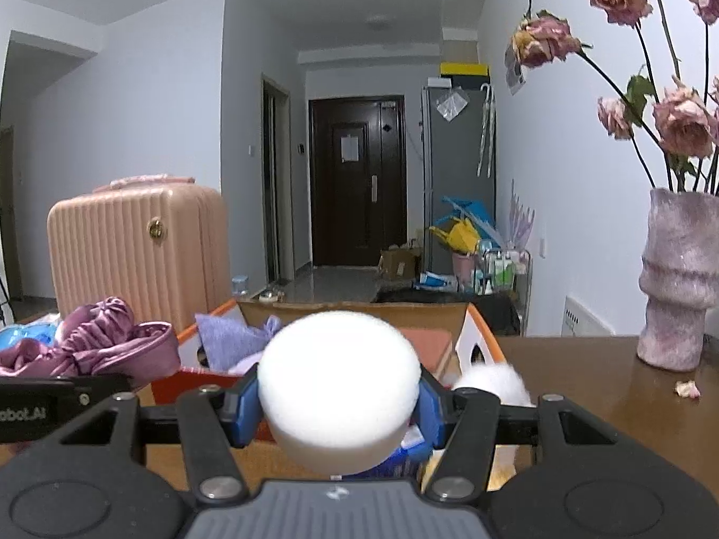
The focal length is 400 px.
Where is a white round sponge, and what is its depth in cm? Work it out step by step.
Pixel: (339, 376)
Edges: (259, 393), (417, 393)
Apparent span = 417 − 259 = 158 px
Physical span ≈ 4.6 cm
Depth = focal length × physical span ÷ apparent span = 400 × 4.6 ÷ 158 = 11.6 cm
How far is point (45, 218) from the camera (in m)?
3.110
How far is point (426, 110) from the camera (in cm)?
276.2
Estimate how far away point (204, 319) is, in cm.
43.7
